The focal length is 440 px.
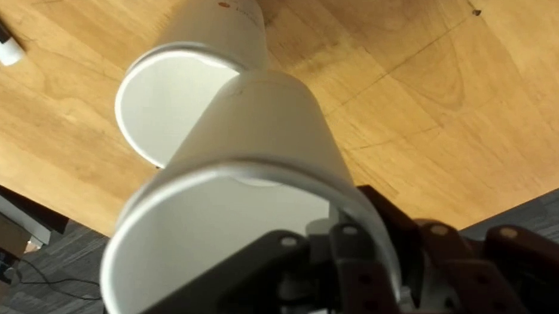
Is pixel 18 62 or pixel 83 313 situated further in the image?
pixel 83 313

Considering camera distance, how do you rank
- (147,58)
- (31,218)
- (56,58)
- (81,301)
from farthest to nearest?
(81,301) → (31,218) → (56,58) → (147,58)

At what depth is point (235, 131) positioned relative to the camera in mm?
147

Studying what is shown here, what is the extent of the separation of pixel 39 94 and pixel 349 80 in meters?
0.27

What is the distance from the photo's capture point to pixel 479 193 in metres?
0.45

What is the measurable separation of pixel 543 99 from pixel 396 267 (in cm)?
31.1

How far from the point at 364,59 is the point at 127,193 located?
0.933ft

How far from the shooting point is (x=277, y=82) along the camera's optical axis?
208mm

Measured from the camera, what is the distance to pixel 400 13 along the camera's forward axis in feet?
1.03

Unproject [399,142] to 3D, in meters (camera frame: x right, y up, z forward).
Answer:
(0.110, 0.014, 0.402)

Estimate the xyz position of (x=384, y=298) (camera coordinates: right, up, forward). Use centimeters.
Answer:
(2.2, -2.9, 9.2)

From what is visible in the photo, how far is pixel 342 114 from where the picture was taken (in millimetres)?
382

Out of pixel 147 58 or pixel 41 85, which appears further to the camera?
pixel 41 85

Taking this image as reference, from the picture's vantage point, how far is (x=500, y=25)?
317mm

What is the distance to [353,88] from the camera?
36.2cm

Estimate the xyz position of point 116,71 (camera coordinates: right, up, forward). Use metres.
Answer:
(-0.134, 0.070, 0.359)

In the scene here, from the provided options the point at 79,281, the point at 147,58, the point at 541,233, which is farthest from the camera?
the point at 79,281

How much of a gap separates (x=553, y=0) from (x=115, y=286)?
1.074 feet

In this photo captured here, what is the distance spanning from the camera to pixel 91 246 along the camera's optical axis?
2.10 meters

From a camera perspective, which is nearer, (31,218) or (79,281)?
(31,218)

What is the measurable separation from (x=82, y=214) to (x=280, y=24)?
12.78 inches

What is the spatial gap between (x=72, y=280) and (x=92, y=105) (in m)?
2.29

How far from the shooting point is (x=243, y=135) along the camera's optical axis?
0.14m
